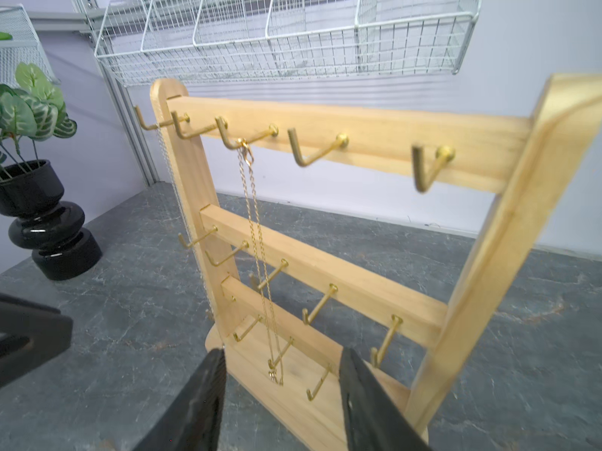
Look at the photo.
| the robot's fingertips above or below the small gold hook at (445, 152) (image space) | Below. |
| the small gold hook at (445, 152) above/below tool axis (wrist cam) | 6.8 centimetres up. |
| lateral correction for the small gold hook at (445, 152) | 5.7 centimetres to the right. |
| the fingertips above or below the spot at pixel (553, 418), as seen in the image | Above. |
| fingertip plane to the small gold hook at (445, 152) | 2.8 centimetres. |
